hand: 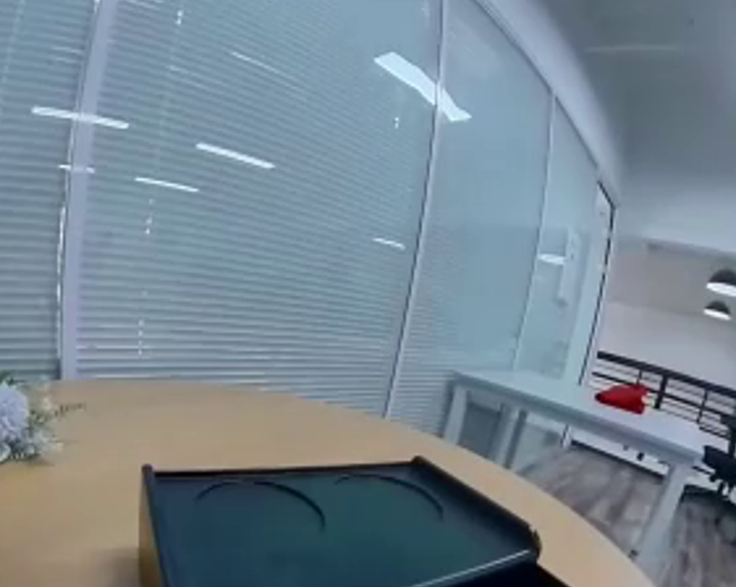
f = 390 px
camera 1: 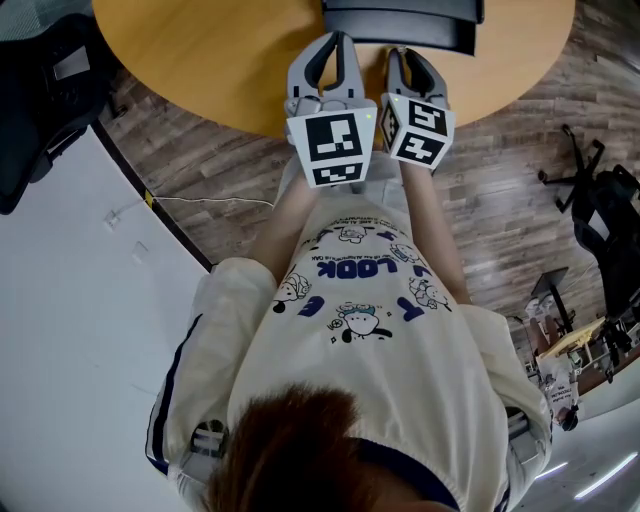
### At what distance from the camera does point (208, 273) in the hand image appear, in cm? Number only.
86.1

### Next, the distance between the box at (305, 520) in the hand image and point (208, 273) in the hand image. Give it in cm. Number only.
75.5

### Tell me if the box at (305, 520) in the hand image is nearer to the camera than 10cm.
no

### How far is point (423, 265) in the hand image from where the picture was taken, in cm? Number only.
145.2

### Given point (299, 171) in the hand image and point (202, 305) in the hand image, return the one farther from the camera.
point (299, 171) in the hand image

